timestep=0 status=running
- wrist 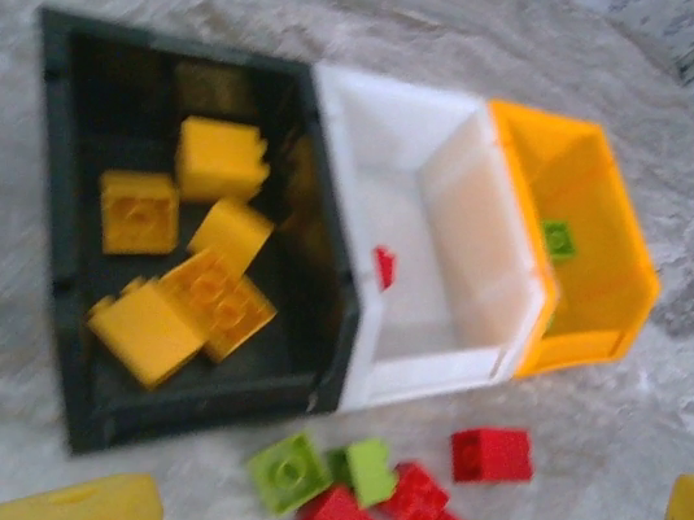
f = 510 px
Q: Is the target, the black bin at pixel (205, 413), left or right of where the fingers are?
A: Left
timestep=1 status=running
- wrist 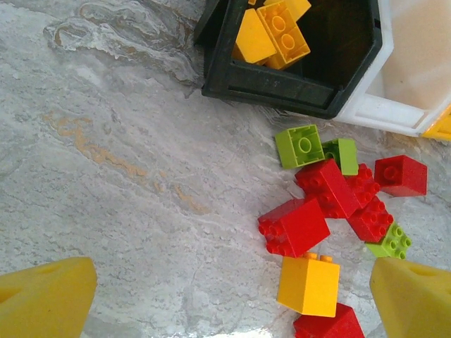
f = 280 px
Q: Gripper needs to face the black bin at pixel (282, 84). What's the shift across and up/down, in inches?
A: Right by 1.4 inches, up by 1.6 inches
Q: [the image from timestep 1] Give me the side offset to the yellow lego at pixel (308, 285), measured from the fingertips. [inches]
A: Right by 2.2 inches
